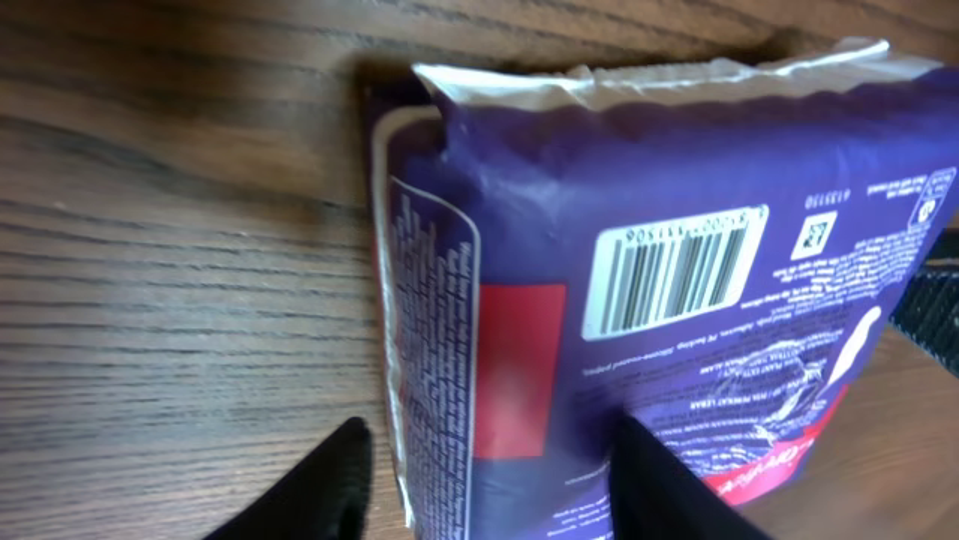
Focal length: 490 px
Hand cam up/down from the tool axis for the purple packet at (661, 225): up
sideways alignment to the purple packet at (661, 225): right: 30 mm
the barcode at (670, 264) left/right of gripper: right
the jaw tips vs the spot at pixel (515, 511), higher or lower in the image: higher
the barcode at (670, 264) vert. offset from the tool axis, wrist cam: up: 37 mm
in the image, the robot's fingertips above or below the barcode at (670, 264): below
